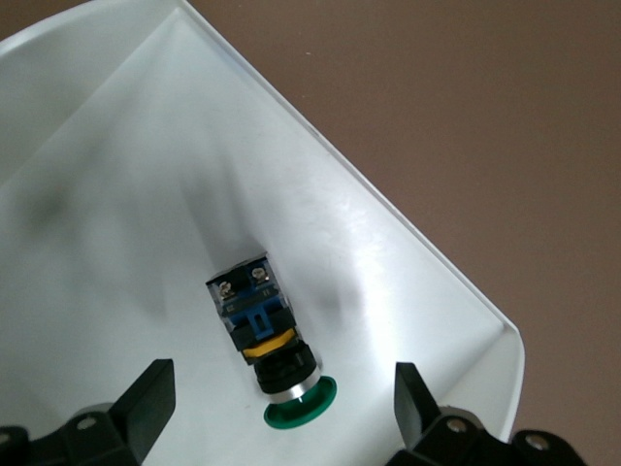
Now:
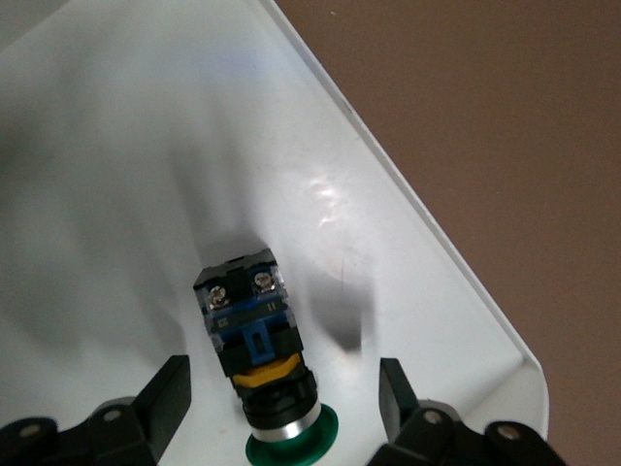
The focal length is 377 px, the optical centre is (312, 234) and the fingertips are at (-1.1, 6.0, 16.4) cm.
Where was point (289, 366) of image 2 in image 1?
[285, 338]
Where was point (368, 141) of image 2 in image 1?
[337, 157]
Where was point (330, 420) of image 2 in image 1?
[330, 385]
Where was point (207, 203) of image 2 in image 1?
[214, 220]
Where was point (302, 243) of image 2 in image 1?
[293, 243]
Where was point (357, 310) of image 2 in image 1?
[345, 293]
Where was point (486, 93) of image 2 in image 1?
[453, 97]
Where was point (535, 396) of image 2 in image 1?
[512, 355]
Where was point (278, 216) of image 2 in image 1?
[272, 224]
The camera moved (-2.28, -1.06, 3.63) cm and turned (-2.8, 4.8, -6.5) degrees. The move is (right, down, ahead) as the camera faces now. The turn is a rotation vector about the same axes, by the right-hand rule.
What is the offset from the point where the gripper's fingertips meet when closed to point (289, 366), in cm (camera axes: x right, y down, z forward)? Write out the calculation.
Match in image 1: (285, 338)
Lens distortion: small
Corrected for the turn = (285, 338) rotated by (2.8, -4.8, 6.5) degrees = (243, 314)
Parallax in y = 314 − 366 = -52 px
Pixels from centre = 314 − 234 = 80 px
Depth = (focal length × move down − pixels from centre × move ahead) / parallax = (377 × (-1.06) − 80 × 3.63) / (-52) = (-399.62 − 290.4) / (-52) = -690.02 / (-52) = 13.3 cm
Right of the camera = (x − centre x) × depth / focal length = (289 − 312) × 13.3 / 377 = -0.8 cm
Down from the camera = (y − centre y) × depth / focal length = (366 − 234) × 13.3 / 377 = 4.7 cm
From the fingertips = (right, down, depth) − fingertips = (-0.8, 4.7, 13.3) − (-1.1, 6.0, 16.4) = (0.3, -1.3, -3.1) cm
If I closed now, would that point be between the fingertips? maybe
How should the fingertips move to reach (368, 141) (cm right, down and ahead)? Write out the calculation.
Match in image 1: (337, 157)
Lens distortion: small
Corrected for the turn = (337, 157) rotated by (2.8, -4.8, 6.5) degrees = (315, 139)
Parallax in x = 315 − 368 = -53 px
Pixels from centre = 315 − 312 = 3 px
Depth = (focal length × move right − pixels from centre × move ahead) / parallax = (377 × (-2.28) − 3 × 3.63) / (-53) = (-859.56 − 10.89) / (-53) = -870.45 / (-53) = 16.4 cm
Right of the camera = (x − centre x) × depth / focal length = (368 − 312) × 16.4 / 377 = 2.4 cm
Down from the camera = (y − centre y) × depth / focal length = (141 − 234) × 16.4 / 377 = -4.0 cm
From the fingertips = (right, down, depth) − fingertips = (2.4, -4.0, 16.4) − (-1.1, 6.0, 16.4) = (3.5, -10.0, 0.0) cm
If I closed now, would that point be between the fingertips? no
